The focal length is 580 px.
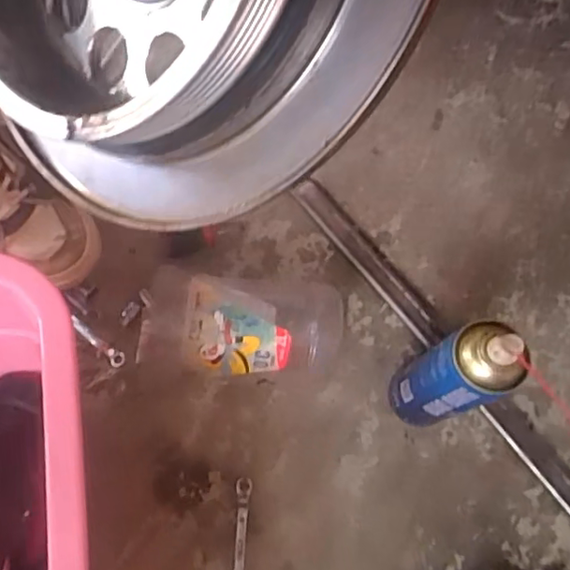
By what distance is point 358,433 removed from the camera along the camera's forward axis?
621 mm

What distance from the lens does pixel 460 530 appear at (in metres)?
0.60

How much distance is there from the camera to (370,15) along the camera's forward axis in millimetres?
206

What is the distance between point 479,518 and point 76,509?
0.46 m

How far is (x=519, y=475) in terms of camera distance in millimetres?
628

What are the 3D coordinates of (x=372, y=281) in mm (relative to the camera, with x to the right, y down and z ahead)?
(94, 1, 685)

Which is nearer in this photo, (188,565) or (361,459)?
(188,565)

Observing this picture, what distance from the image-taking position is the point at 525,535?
0.61 meters

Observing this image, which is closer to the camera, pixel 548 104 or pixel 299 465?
pixel 299 465

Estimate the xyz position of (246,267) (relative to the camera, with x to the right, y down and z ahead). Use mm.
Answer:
(-47, -17, 675)

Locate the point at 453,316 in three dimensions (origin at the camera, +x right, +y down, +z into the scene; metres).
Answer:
(0.182, 0.041, 0.688)

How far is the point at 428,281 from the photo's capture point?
0.70 metres

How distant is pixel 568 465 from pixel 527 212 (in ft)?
0.97

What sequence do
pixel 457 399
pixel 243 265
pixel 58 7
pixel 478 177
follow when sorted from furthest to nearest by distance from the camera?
1. pixel 478 177
2. pixel 243 265
3. pixel 457 399
4. pixel 58 7

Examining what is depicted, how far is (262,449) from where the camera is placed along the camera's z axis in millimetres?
590

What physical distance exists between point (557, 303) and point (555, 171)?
0.555ft

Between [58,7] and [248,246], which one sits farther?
[248,246]

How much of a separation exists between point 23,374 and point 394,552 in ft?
1.32

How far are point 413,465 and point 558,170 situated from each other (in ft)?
1.33

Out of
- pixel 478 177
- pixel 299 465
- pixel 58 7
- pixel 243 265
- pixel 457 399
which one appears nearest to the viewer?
pixel 58 7

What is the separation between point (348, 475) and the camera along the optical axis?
0.60 m

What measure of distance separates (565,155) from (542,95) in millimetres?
91

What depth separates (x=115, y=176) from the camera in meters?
0.27
